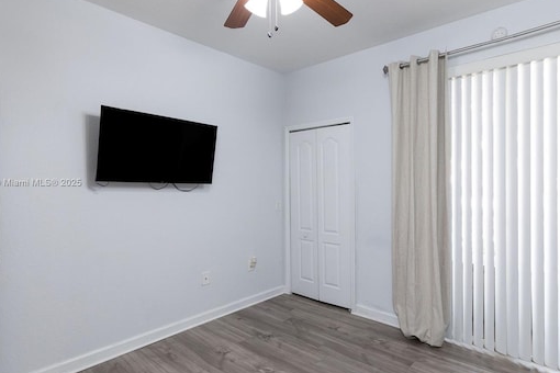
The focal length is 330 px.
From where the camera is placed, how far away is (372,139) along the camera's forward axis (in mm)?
3295

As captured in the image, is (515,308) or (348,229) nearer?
(515,308)

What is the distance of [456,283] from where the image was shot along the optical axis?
2739mm

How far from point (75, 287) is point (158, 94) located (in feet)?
5.53

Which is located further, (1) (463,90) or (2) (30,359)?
(1) (463,90)

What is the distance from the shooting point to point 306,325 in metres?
3.19

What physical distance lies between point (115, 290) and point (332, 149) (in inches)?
97.8

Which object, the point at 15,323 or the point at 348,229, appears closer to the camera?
the point at 15,323

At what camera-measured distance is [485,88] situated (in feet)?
8.44

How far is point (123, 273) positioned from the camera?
2739mm

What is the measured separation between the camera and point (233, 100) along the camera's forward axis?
3573mm

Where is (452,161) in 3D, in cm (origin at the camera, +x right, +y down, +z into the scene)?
(148, -21, 274)

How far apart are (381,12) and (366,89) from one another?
33.0 inches

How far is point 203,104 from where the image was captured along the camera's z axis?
3.29 metres

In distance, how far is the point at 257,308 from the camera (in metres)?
3.63

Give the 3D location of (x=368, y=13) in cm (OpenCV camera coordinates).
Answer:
(72, -141, 262)

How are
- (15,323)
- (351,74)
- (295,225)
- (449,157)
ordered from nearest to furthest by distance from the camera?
(15,323) < (449,157) < (351,74) < (295,225)

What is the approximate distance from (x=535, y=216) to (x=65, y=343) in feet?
11.6

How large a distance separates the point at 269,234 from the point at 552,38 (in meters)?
3.15

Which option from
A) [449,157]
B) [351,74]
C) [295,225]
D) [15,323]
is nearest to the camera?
[15,323]

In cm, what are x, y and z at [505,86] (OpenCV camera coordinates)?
(176, -78, 246)

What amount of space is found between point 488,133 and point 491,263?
1045 millimetres

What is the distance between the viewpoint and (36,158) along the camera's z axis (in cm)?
232
